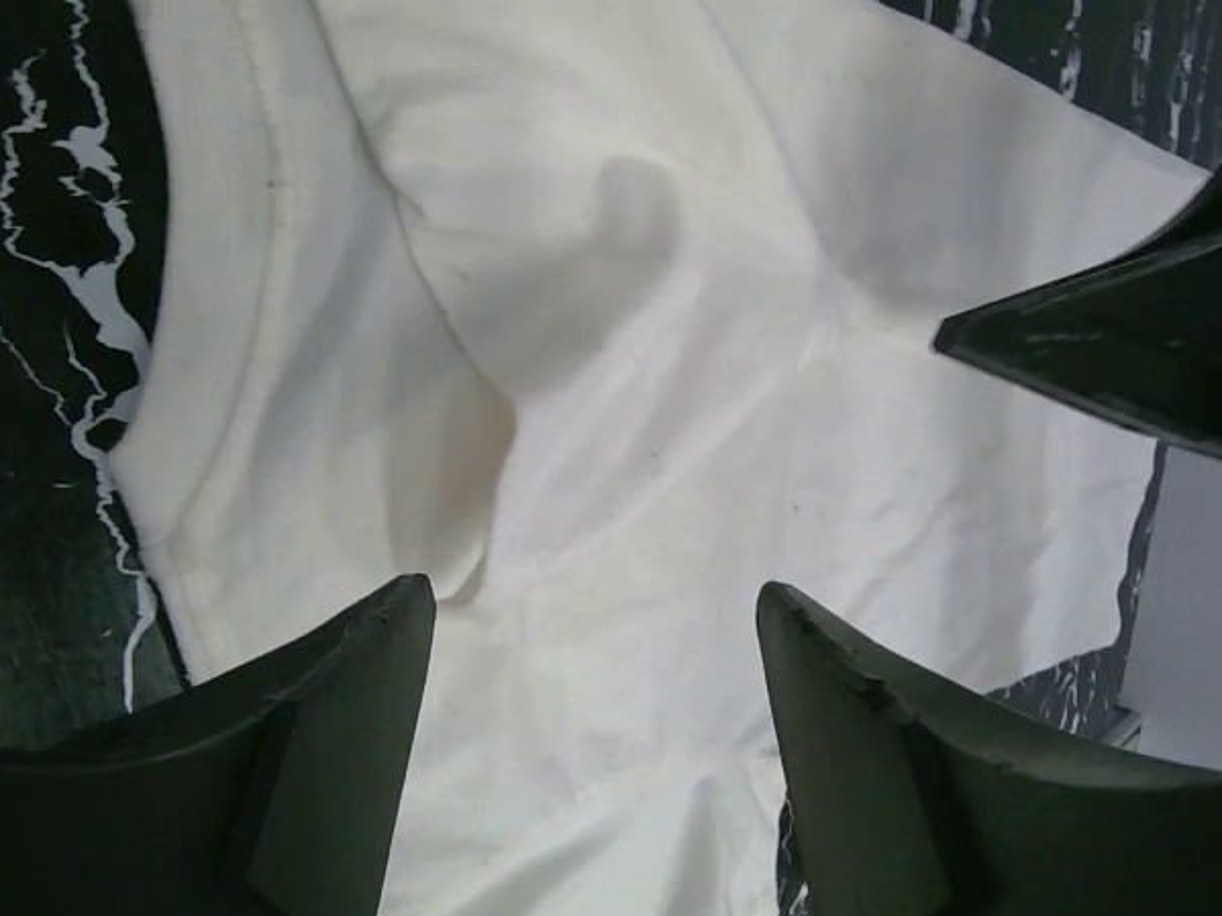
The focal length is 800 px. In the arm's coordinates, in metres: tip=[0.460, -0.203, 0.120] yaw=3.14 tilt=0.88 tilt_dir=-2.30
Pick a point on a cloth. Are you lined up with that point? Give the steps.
Cloth: pixel (553, 296)
Spot straight below the gripper: (372, 491)
Error right in the image ≈ 0.061 m
Error up in the image ≈ 0.054 m
Image right, in the arm's axes = (cos(yaw), sin(yaw)) = (cos(3.14), sin(3.14)) = (-1.000, 0.002)
Image up, in the arm's axes = (-sin(yaw), cos(yaw)) = (-0.002, -1.000)
Move = error right · image right + error up · image up = 0.061 · (-1.000, 0.002) + 0.054 · (-0.002, -1.000) = (-0.061, -0.054) m
New position = tip + move = (0.460, -0.203) + (-0.061, -0.054) = (0.399, -0.257) m
Distance to move = √((-0.061)² + (-0.054)²) = 0.081 m
Lined up (within 0.02 m)? 0.081 ≥ 0.02, so no
